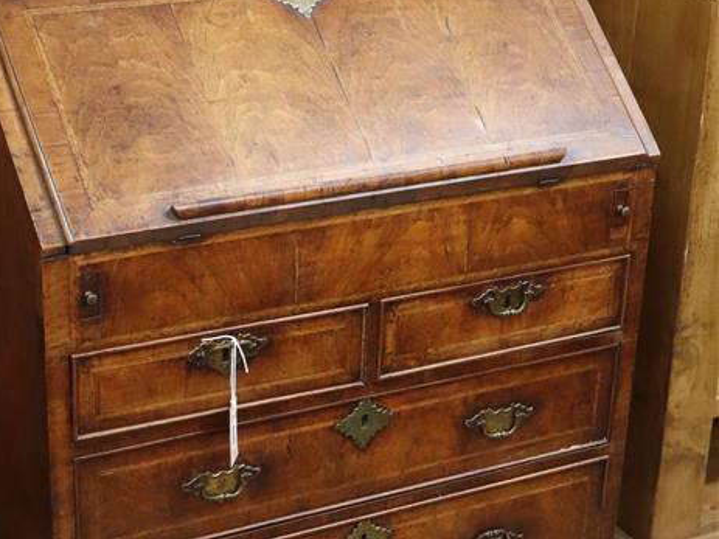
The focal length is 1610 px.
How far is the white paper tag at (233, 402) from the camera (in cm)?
207.2
